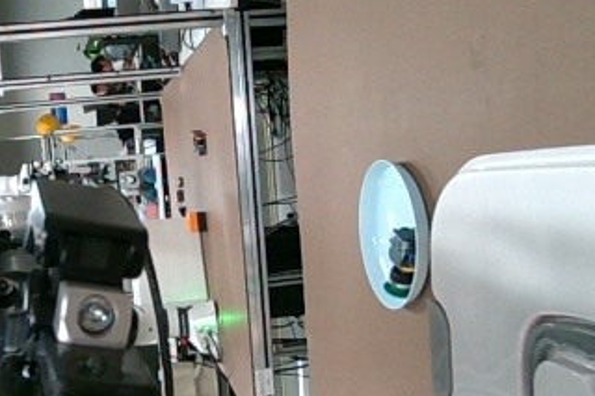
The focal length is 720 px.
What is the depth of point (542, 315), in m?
0.33
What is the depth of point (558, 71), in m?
0.55
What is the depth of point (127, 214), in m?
0.20
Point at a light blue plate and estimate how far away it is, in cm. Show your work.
Position in the image: (393, 220)
Endpoints: (394, 164), (394, 309)
Size in pixels = 309 - 164 = 145 px
Real size ≈ 17.4 cm
Distance from the camera = focal length × real size / size in pixels = 720 × 17.4 / 145 = 86.4 cm
